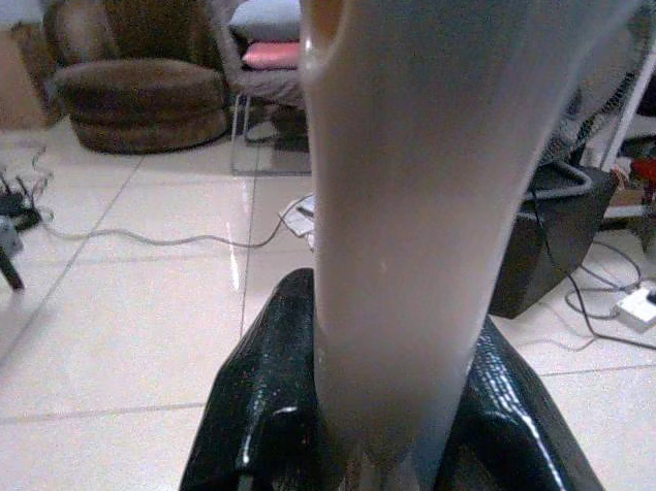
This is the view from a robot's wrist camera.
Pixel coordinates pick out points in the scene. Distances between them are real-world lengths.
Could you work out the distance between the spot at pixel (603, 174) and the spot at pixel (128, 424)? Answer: about 1172 mm
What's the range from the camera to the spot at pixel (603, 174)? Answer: about 1000 mm
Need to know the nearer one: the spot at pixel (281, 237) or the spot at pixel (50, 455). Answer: the spot at pixel (50, 455)
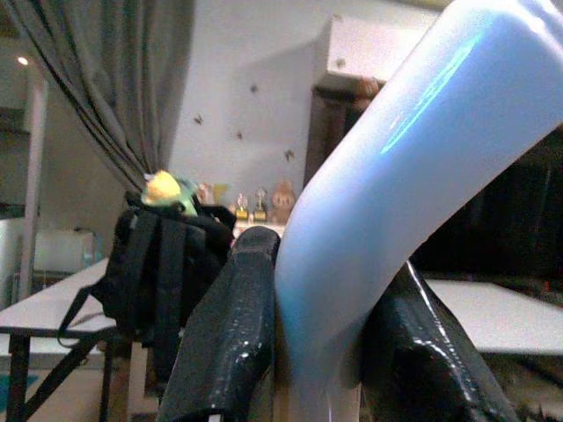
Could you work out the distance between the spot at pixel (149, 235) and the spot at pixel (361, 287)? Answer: about 676 mm
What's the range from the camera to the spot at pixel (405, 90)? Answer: about 60 mm
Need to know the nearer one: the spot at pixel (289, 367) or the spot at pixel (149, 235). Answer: the spot at pixel (289, 367)
